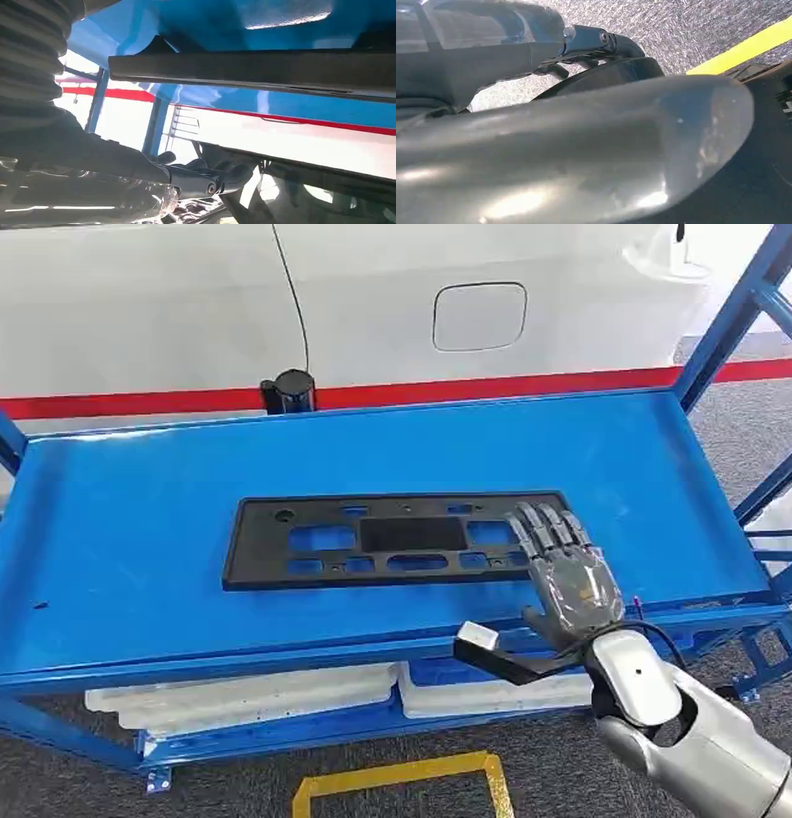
From the viewpoint of this photo, the spot at pixel 342,84 is 97 millimeters away.
From the viewpoint of this photo, the spot at pixel 367,84 is 92 millimeters away.
From the viewpoint of this photo, the spot at pixel 134,62 is 180 millimeters away.
From the viewpoint of this photo, the spot at pixel 377,53 is 89 millimeters away.
From the viewpoint of this photo, the spot at pixel 145,95 is 909 millimeters away.
